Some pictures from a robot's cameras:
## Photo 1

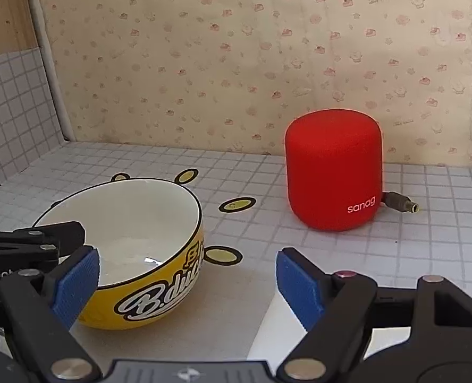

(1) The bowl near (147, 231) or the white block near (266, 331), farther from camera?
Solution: The bowl.
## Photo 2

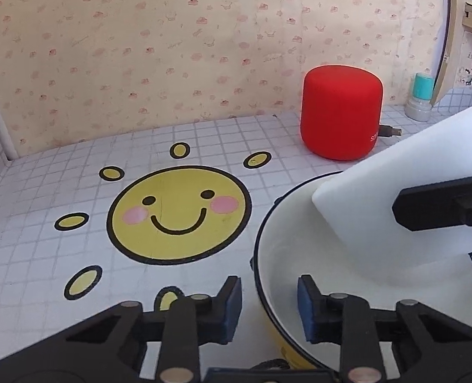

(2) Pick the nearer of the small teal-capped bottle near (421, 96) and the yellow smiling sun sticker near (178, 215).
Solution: The yellow smiling sun sticker.
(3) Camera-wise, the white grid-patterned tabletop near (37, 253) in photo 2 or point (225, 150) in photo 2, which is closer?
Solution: The white grid-patterned tabletop near (37, 253) in photo 2.
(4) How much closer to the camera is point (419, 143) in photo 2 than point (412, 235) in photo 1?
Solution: 18.5 cm.
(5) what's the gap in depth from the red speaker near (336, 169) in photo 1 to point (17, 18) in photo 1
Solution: 15.7 cm.
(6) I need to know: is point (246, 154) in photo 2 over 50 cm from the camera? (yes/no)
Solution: No.
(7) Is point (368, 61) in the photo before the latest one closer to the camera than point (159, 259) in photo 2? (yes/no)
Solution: No.
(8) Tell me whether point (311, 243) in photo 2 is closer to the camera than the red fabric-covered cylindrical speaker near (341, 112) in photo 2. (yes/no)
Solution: Yes.
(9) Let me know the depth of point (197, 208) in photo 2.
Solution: 25.4 cm.
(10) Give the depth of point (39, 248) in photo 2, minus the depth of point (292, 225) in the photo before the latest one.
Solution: -10.6 cm.
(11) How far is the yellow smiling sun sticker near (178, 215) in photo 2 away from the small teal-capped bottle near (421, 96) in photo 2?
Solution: 34.2 cm.
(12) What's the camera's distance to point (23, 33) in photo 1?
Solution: 45.1 cm.
